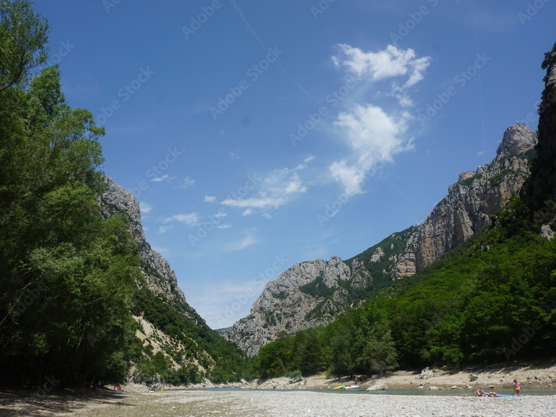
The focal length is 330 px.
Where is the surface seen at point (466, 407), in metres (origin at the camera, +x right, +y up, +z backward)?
(10.94, -11.51, -19.07)

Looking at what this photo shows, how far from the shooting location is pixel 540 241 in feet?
193

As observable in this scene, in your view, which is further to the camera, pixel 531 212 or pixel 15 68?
pixel 531 212

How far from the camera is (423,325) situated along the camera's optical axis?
61.1 m

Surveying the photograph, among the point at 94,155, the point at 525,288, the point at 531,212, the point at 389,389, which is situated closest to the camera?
the point at 94,155

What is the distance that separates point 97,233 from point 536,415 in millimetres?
28531

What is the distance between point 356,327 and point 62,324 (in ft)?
198

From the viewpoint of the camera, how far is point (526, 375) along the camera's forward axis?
33.0 m

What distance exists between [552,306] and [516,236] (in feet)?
165

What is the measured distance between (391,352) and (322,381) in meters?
22.9

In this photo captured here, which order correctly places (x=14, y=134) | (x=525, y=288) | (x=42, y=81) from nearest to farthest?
(x=14, y=134) < (x=42, y=81) < (x=525, y=288)

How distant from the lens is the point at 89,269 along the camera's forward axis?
2108cm

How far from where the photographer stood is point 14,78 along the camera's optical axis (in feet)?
44.1

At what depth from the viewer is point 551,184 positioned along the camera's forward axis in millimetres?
71929

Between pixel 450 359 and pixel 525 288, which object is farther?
pixel 450 359

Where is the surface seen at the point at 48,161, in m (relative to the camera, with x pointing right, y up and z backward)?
(-11.75, 2.40, -17.15)

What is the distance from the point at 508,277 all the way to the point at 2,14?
194 feet

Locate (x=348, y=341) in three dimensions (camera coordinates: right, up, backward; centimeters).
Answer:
(1464, -2778, -6901)

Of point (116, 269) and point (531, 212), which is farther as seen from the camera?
point (531, 212)

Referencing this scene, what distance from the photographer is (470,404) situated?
20.2 m

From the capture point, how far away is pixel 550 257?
124ft

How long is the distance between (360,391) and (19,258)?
44.7 meters

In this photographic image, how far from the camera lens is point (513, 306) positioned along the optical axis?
127ft
